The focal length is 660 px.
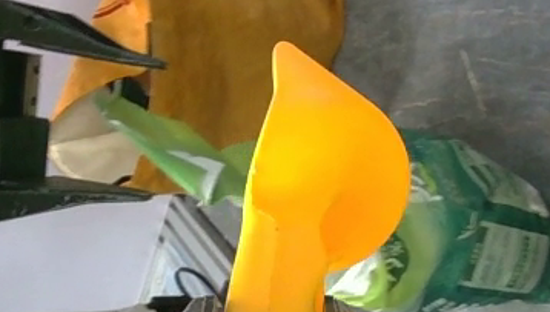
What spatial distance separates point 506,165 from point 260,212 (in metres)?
0.421

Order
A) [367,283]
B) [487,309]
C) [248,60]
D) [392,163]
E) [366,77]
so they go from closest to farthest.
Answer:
[392,163] < [367,283] < [487,309] < [248,60] < [366,77]

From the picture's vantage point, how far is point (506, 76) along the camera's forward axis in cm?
55.6

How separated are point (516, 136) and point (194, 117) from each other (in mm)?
287

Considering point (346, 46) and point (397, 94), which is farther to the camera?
point (346, 46)

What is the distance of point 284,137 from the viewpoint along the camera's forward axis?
0.618 feet

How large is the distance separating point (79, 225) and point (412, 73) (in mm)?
556

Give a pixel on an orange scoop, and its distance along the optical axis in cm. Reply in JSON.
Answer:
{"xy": [315, 194], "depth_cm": 17.8}

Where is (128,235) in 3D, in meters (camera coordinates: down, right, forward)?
(0.124, -0.226, 1.015)

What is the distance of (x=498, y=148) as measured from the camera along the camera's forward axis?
0.552m

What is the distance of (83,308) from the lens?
1.024m

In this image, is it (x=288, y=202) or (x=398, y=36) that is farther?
(x=398, y=36)

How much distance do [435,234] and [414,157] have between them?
0.060 metres

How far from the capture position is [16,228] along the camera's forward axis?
91.7cm

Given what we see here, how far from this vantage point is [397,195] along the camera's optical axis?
0.641 ft

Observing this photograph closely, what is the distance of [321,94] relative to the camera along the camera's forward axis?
0.653 ft

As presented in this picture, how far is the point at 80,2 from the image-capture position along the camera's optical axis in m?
0.835

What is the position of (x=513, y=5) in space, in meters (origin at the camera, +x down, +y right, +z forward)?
(-0.123, 0.198, 0.562)
